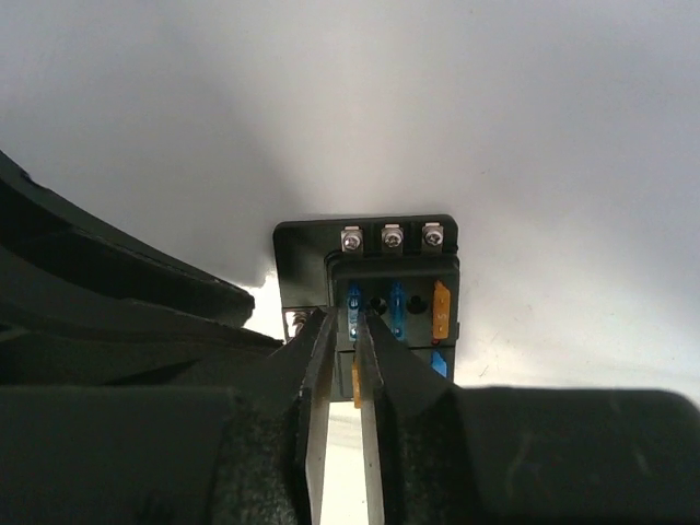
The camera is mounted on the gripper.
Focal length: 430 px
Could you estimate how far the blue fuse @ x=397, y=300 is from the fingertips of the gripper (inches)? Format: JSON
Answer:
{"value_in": 1.0}
